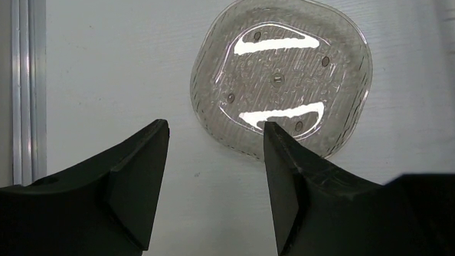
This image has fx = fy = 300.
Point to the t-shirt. I can't spot any t-shirt.
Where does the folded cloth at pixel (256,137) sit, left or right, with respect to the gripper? I can't see the folded cloth here.
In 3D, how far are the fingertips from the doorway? I'd need a view that shows the doorway, and this one doesn't.
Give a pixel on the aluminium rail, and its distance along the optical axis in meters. (24,45), 0.342 m
